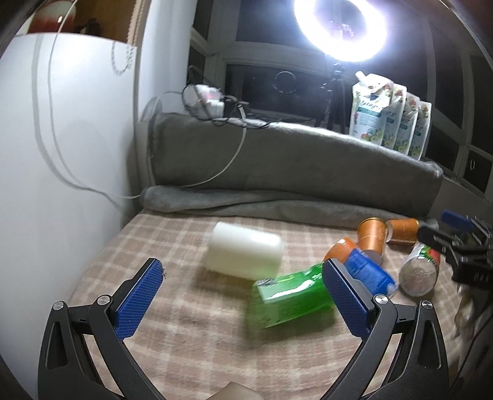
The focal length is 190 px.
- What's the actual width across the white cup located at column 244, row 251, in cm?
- 9.9 centimeters
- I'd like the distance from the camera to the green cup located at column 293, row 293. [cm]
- 18.7 centimeters
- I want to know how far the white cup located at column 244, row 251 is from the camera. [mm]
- 238 millimeters
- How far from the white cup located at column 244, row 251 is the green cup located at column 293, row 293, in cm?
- 8.3 centimeters
